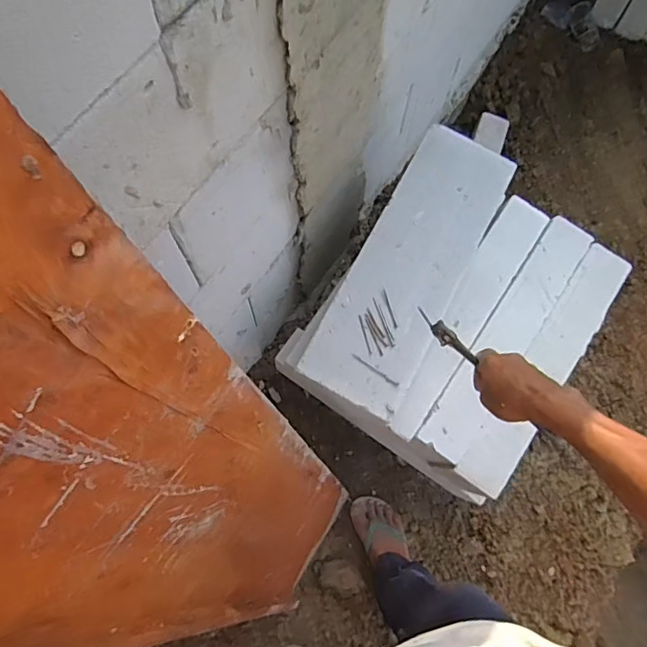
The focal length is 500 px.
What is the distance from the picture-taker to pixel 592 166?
1.793 metres

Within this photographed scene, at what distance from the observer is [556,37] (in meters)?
1.940

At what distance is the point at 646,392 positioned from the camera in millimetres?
1664

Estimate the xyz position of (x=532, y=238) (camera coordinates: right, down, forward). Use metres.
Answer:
(0.471, -0.192, 1.124)

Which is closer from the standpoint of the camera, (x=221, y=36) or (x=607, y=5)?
(x=221, y=36)

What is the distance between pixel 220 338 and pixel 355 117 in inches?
19.71

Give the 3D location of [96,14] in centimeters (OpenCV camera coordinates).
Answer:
(-16.2, -22.1, 35.8)

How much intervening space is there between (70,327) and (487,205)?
0.939m

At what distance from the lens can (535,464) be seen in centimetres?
145.7

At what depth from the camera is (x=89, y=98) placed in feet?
1.292

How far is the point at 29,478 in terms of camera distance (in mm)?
348

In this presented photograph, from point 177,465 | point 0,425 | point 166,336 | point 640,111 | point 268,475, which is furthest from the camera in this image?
point 640,111

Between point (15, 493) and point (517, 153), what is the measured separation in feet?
6.141

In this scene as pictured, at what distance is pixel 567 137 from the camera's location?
182.1 centimetres

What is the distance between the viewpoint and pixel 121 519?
47.0cm

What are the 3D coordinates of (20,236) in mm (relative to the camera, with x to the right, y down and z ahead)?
(-163, -47, 269)

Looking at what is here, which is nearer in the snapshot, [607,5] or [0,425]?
[0,425]

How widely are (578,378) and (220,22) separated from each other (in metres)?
1.458

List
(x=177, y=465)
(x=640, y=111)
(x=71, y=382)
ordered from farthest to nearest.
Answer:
(x=640, y=111), (x=177, y=465), (x=71, y=382)

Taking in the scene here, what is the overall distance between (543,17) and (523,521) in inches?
74.31

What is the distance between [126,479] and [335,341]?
533 mm

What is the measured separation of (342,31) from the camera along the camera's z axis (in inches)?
27.46

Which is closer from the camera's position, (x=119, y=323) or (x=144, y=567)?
(x=119, y=323)
